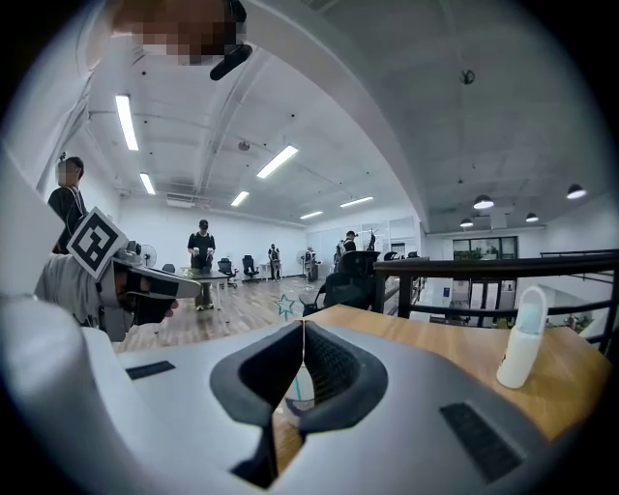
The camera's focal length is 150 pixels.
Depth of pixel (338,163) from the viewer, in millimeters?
about 3731 millimeters
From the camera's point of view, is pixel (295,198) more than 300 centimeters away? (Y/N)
Y
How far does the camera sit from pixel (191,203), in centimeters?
about 398.3 centimeters
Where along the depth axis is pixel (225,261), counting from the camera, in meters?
about 4.611 meters
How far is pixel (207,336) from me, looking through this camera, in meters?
about 1.486 meters
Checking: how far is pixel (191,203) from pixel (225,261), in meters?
about 2.316 meters
